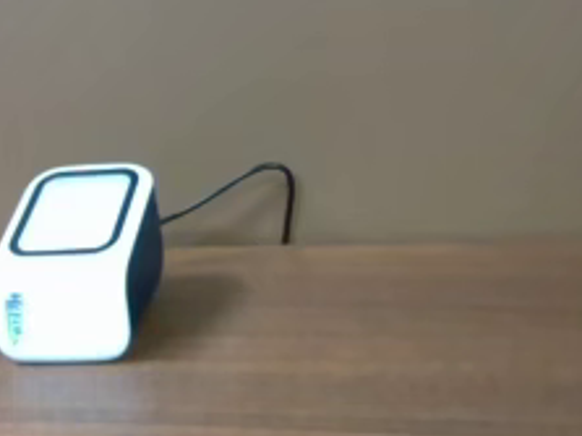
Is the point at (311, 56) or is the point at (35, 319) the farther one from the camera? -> Checking the point at (311, 56) against the point at (35, 319), the farther from the camera turns out to be the point at (311, 56).
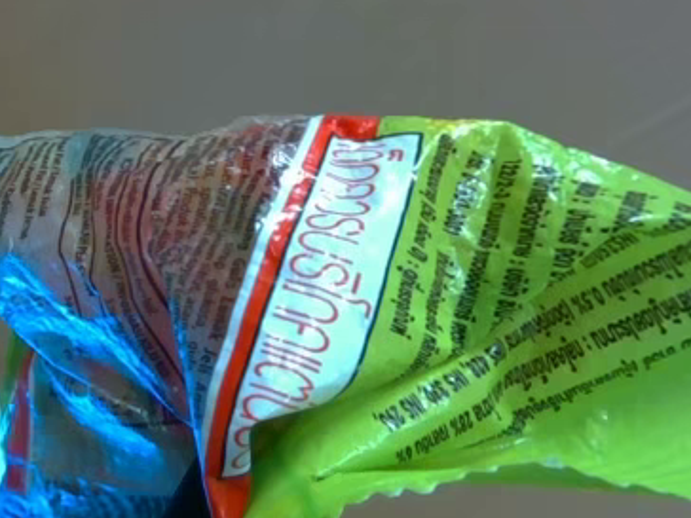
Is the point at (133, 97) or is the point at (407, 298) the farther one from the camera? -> Checking the point at (133, 97) against the point at (407, 298), the farther from the camera turns out to be the point at (133, 97).
